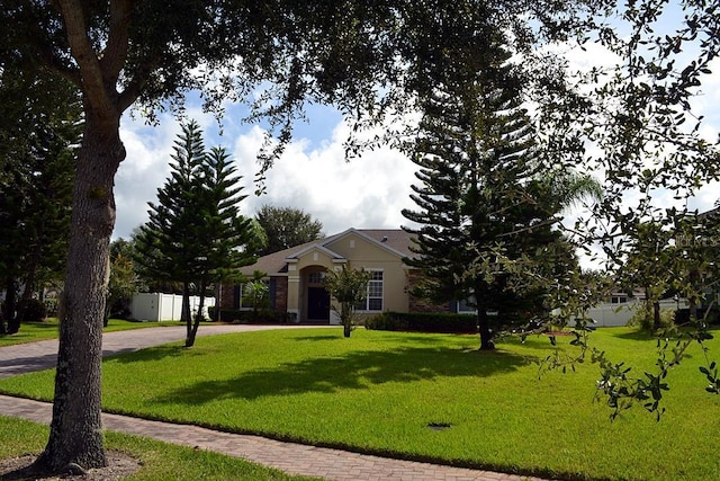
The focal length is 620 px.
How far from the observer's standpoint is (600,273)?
9.11 ft

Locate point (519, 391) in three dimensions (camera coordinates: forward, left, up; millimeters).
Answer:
(11047, -2842, -2692)

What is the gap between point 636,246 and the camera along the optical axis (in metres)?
2.56

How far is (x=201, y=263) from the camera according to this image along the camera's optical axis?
1761cm

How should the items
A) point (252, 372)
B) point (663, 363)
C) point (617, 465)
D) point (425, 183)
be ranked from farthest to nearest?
point (425, 183) → point (252, 372) → point (617, 465) → point (663, 363)

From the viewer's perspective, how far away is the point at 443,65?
242 inches

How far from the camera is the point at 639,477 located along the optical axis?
6.14m

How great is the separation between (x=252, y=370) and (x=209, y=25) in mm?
8513

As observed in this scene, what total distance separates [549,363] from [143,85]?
5.76 m

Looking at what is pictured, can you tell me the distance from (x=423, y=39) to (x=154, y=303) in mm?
29925

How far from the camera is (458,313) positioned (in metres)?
26.7

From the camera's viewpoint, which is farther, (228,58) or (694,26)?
(228,58)

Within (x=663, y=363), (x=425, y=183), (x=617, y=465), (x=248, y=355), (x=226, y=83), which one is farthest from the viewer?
(x=425, y=183)

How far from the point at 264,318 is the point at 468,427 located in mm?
22230

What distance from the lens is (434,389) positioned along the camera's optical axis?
36.7 feet

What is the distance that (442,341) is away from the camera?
66.4 ft

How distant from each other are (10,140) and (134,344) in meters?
12.2

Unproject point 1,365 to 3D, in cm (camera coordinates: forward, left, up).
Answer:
(1414, 819, -285)

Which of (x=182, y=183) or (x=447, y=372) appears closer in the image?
(x=447, y=372)

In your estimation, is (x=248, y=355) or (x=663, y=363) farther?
(x=248, y=355)

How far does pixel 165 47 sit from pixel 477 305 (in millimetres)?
13459

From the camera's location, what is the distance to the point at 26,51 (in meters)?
6.92

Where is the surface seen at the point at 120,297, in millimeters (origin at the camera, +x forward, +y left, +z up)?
(30906, 11941, -2866)
